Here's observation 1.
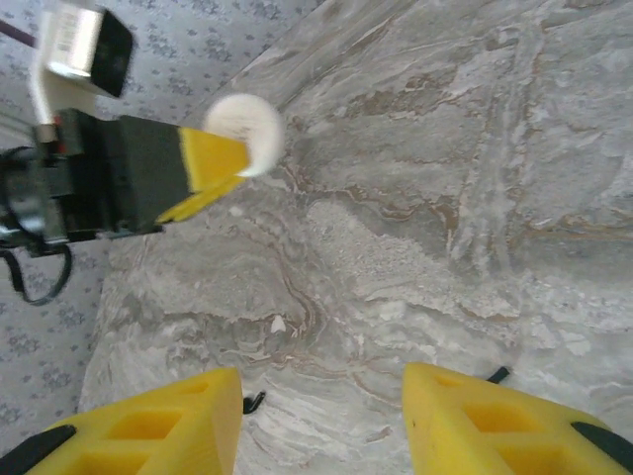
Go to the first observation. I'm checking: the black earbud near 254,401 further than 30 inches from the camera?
No

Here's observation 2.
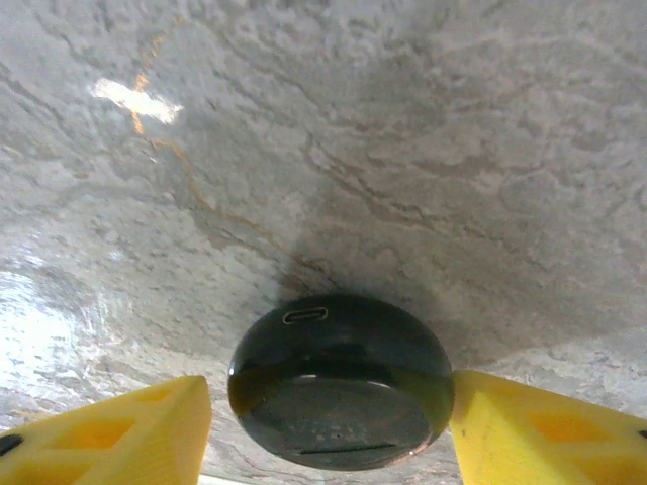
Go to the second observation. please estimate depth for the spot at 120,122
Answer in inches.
About 2.6 inches

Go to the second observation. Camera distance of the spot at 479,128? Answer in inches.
About 2.5 inches

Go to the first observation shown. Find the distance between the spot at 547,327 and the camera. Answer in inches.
About 9.1 inches

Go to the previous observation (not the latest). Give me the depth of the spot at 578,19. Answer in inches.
About 10.6 inches

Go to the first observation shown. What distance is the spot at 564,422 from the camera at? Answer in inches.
About 2.5 inches

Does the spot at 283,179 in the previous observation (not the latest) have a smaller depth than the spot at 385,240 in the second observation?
No

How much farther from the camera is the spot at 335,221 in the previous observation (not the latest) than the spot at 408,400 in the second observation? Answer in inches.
11.9 inches

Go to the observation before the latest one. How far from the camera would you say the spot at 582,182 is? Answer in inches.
About 9.4 inches

